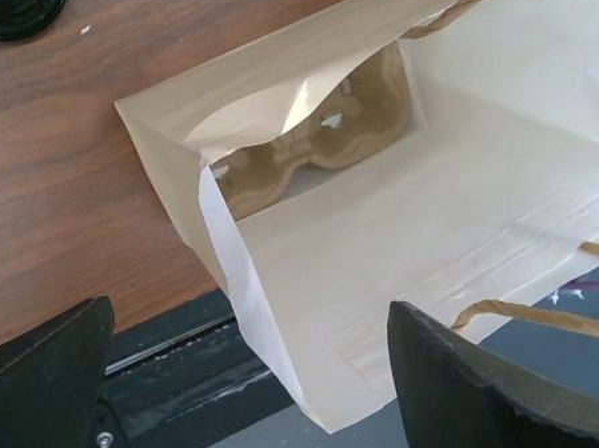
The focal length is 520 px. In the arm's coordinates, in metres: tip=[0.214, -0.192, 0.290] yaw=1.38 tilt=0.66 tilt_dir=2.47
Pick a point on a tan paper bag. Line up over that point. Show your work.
Tan paper bag: at (548, 142)
Going straight down, the gripper lands at: (232, 286)
Offset right in the image ≈ 0.212 m
Offset up in the image ≈ 0.030 m
Image right, in the arm's axes = (cos(yaw), sin(yaw)) = (cos(1.38), sin(1.38)) = (0.190, 0.982)
Image up, in the arm's axes = (-sin(yaw), cos(yaw)) = (-0.982, 0.190)
Move = offset right * image right + offset up * image up = 0.212 * (0.190, 0.982) + 0.030 * (-0.982, 0.190) = (0.011, 0.214) m
Target = tip + move = (0.214, -0.192) + (0.011, 0.214) = (0.225, 0.022) m
Length of the move = sqrt(0.011^2 + 0.214^2) = 0.214 m
Already lined up (within 0.02 m)? 0.214 >= 0.02, so no
